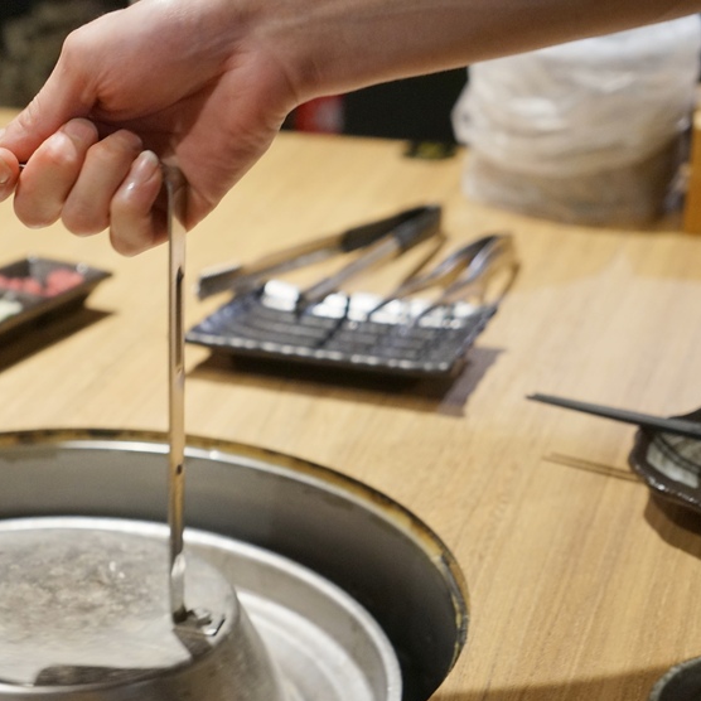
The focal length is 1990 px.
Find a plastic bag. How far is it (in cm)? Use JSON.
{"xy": [584, 124], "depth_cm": 135.7}
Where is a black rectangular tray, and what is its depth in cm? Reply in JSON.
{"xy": [349, 333], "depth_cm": 114.5}
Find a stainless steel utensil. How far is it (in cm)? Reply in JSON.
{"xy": [51, 646], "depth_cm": 88.8}
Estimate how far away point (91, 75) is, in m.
0.97
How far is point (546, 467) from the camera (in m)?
1.02
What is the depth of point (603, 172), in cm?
136.5
